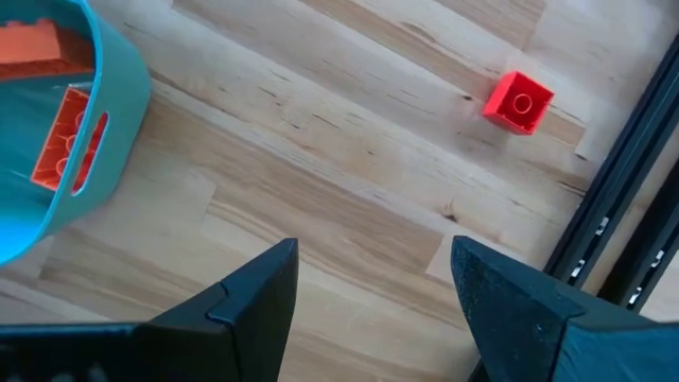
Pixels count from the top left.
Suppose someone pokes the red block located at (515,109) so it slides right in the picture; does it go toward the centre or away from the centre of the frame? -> away from the centre
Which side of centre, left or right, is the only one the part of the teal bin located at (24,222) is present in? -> left
